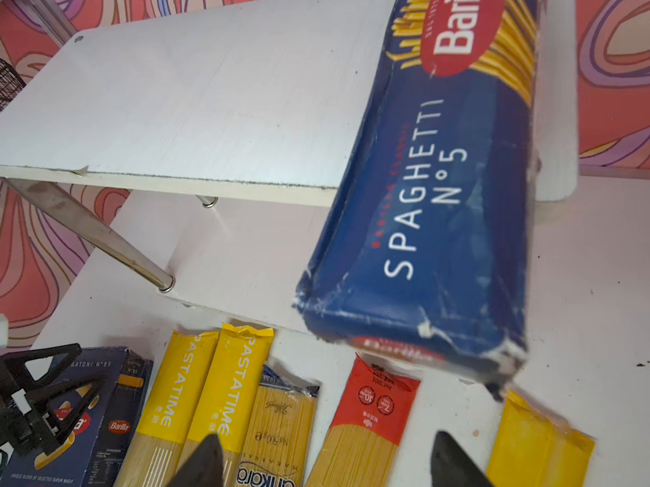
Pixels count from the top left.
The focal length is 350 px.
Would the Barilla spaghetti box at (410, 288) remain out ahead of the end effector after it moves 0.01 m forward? yes
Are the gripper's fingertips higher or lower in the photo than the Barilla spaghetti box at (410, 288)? lower
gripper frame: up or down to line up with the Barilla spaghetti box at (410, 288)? up
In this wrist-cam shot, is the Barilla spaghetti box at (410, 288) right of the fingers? yes
